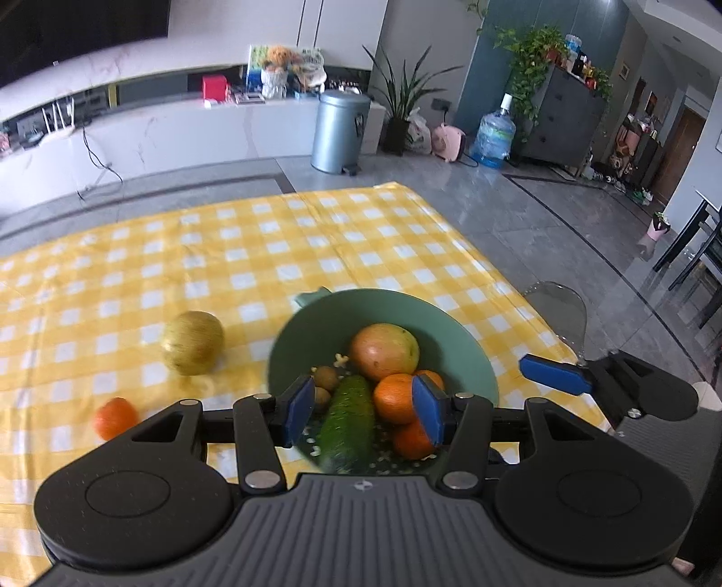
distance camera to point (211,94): 1.33 m
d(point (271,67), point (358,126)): 0.58 m
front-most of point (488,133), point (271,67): Point (271,67)
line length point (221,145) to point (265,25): 0.70 m
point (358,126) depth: 1.44 m
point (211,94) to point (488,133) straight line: 1.81 m
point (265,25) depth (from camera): 1.24 m
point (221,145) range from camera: 1.43 m
